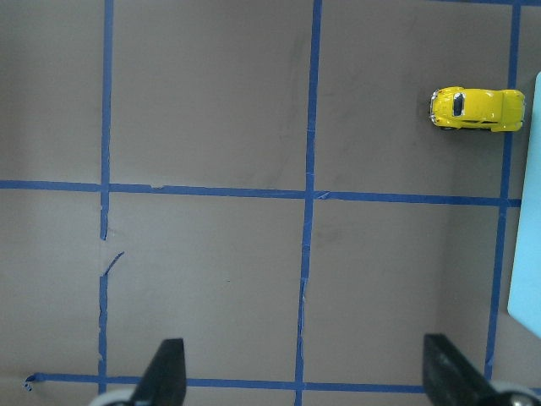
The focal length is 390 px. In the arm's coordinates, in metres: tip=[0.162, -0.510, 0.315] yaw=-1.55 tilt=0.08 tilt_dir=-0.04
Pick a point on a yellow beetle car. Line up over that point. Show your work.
Yellow beetle car: pixel (457, 107)
Where the gripper would land: (282, 247)
Offset right in the picture ~ 0.196 m
Offset up in the picture ~ 0.156 m
Picture right, in the arm's axes = (cos(yaw), sin(yaw)) = (cos(-1.55), sin(-1.55)) = (0.021, -1.000)
Picture up, in the arm's axes = (-sin(yaw), cos(yaw)) = (1.000, 0.021)
Move = offset right * picture right + offset up * picture up = 0.196 * (0.021, -1.000) + 0.156 * (1.000, 0.021) = (0.160, -0.193) m
Target = tip + move = (0.162, -0.510) + (0.160, -0.193) = (0.322, -0.703) m
Distance to move = sqrt(0.160**2 + (-0.193)**2) = 0.251 m
Lined up before the move (within 0.02 m)? 0.251 >= 0.02, so no
